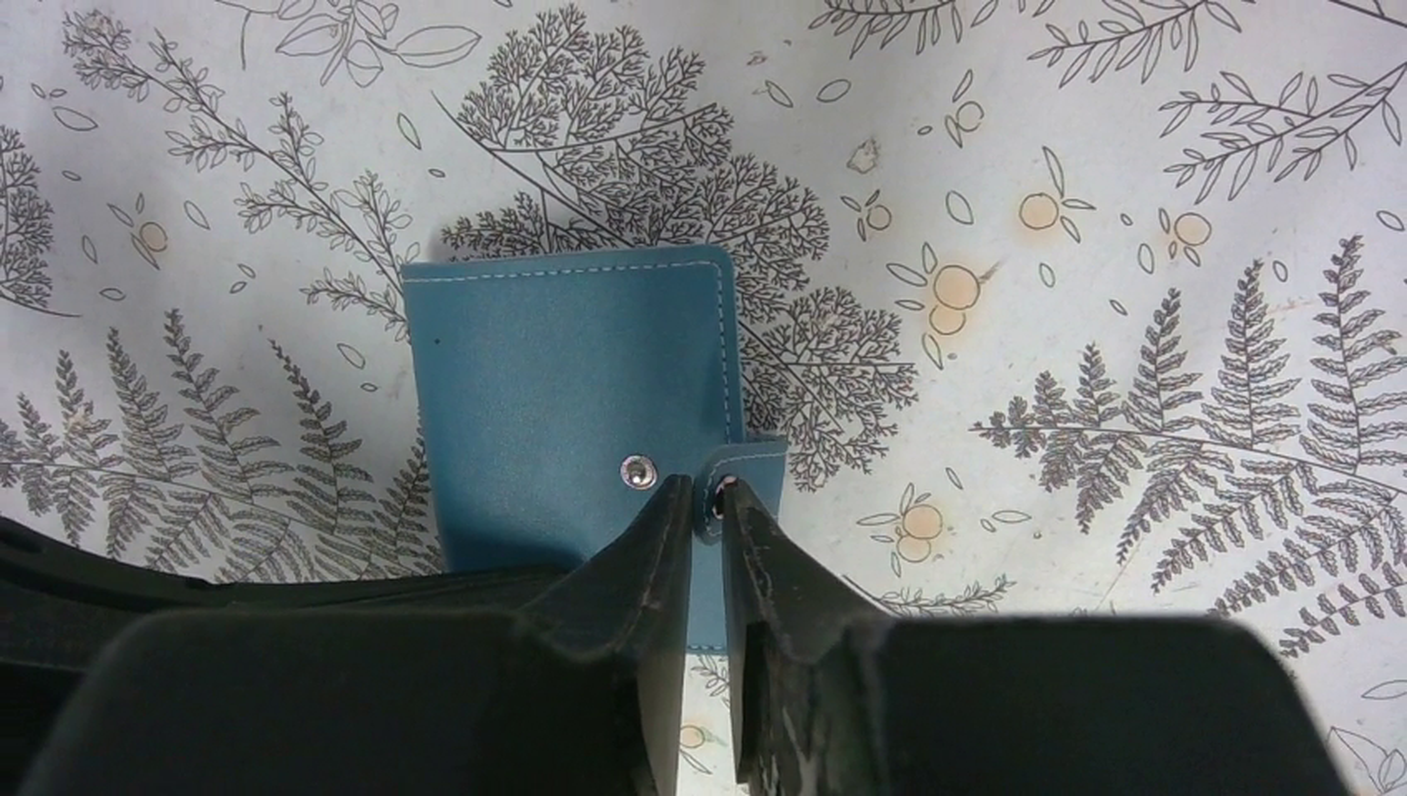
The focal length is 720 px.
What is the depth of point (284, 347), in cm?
18.8
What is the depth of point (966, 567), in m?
0.19
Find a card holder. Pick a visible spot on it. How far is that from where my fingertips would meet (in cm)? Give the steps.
Where the fingertips would meet: at (706, 494), depth ~ 14.9 cm
Card holder: at (573, 347), depth ~ 16.0 cm
Ahead = object depth - fingertip depth = 16.0 - 14.9 = 1.1 cm
Right of the fingertips ~ -3.0 cm
Down from the fingertips ~ -3.1 cm
Straight-line distance = sqrt(ahead**2 + right**2 + down**2) = sqrt(1.1**2 + (-3.0)**2 + (-3.1)**2) = 4.5 cm
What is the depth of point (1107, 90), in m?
0.15
